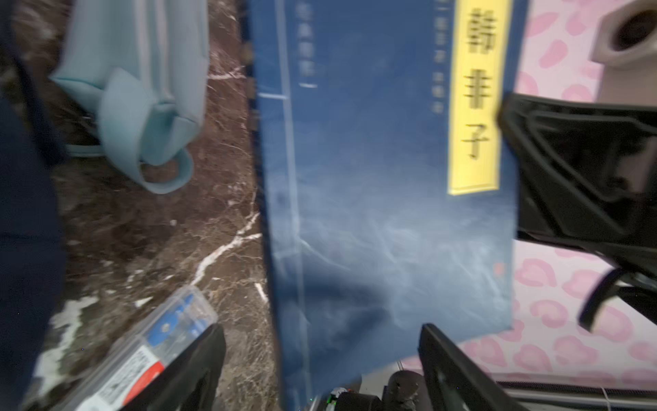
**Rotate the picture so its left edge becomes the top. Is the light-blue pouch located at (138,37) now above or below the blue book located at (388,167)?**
above

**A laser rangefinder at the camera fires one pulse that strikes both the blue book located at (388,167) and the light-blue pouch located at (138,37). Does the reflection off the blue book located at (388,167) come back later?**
no

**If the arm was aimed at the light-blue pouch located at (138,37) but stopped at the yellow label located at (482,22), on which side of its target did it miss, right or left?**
right

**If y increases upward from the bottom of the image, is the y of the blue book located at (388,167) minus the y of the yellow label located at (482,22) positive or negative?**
negative

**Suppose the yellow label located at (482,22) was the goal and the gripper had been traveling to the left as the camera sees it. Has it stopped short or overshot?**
overshot

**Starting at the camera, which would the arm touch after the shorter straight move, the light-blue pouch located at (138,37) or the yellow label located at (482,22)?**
the yellow label

